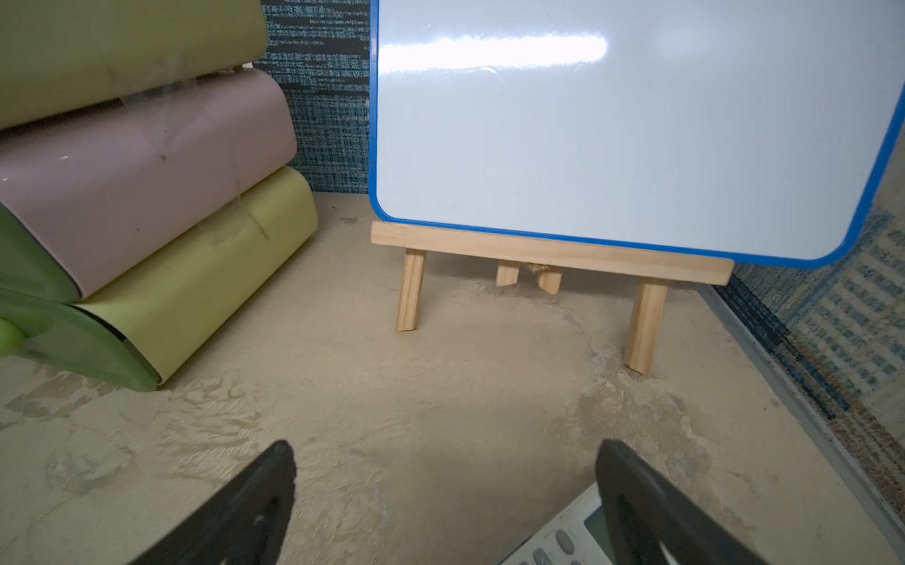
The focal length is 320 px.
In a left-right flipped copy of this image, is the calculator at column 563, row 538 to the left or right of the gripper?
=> left
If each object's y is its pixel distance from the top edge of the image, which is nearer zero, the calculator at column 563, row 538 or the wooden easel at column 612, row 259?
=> the wooden easel
